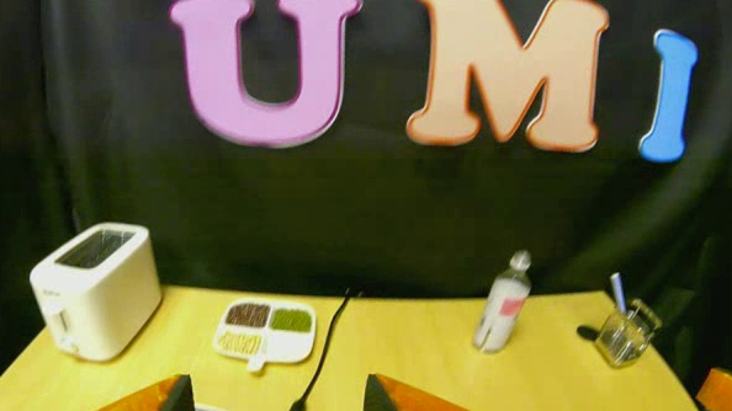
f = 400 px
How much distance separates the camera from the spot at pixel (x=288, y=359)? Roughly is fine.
Depth: 52 cm.
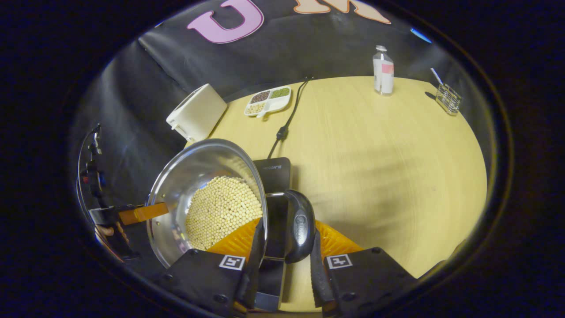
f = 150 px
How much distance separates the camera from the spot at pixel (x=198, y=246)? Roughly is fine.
Depth: 17 cm.
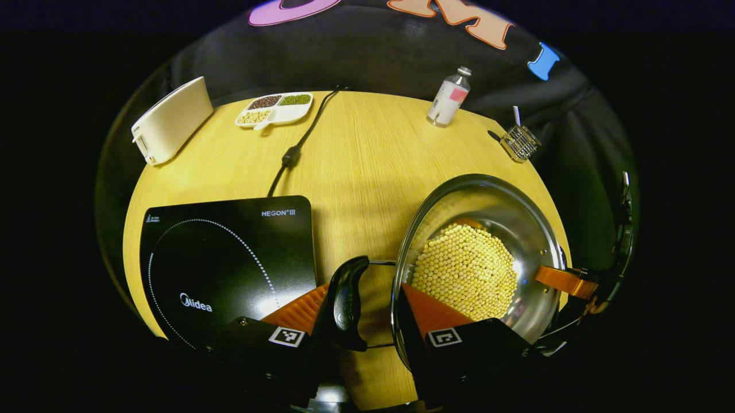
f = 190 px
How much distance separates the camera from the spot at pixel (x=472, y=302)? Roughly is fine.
Depth: 16 cm.
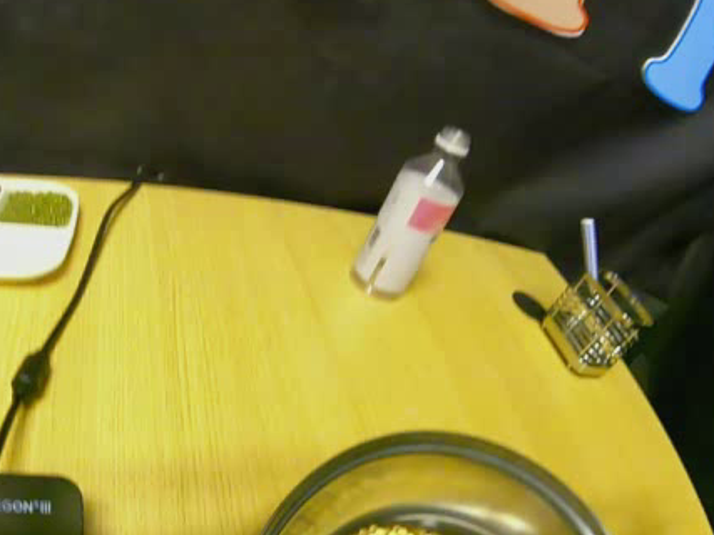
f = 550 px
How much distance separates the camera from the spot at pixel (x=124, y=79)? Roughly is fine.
Depth: 44 cm.
